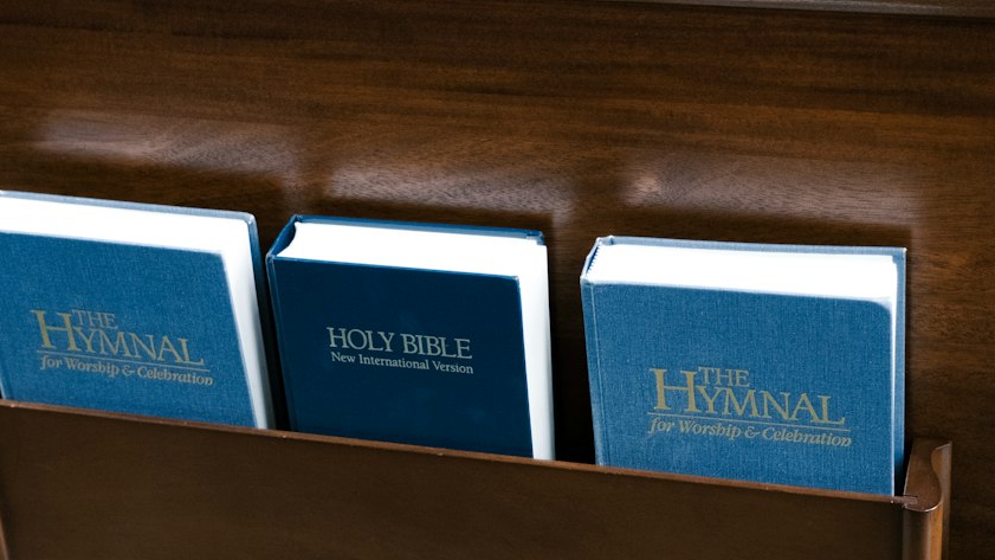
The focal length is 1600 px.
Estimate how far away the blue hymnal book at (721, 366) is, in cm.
62.4
